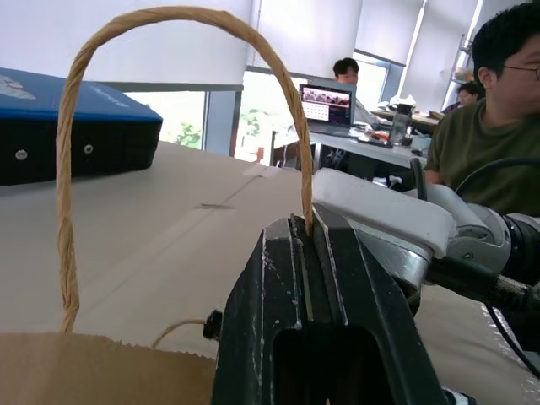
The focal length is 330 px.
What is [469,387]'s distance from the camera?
0.270 metres

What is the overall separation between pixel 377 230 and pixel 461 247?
0.410 ft

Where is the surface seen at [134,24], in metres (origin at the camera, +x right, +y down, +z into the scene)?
(-0.037, -0.049, 0.090)

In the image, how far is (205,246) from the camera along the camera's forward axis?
40.1cm

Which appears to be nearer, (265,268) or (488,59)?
(265,268)

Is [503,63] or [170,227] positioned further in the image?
[503,63]

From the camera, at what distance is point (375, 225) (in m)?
0.127

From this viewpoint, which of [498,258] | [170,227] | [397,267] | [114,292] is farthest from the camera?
[170,227]

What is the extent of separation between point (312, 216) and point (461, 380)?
27.8cm

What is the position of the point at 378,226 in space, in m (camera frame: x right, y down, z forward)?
(0.041, 0.008, 0.127)

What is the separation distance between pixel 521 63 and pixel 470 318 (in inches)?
30.97

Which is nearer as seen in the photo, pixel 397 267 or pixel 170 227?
pixel 397 267

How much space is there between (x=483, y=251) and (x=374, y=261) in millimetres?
196

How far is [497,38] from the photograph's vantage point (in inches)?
33.12

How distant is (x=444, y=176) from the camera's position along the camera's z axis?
102.0 cm

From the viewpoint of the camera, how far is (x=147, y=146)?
1.904 feet

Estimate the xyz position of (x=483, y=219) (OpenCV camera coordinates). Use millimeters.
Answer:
(151, 11, 237)

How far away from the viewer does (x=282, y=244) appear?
73 millimetres

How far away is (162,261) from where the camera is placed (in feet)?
1.178

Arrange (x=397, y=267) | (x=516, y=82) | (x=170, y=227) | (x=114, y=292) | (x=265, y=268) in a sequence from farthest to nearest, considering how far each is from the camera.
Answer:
(x=516, y=82) > (x=170, y=227) > (x=114, y=292) > (x=397, y=267) > (x=265, y=268)

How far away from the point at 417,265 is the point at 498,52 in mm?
988

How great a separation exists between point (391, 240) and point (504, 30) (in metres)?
0.995

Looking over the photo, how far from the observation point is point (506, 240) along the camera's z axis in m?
0.224
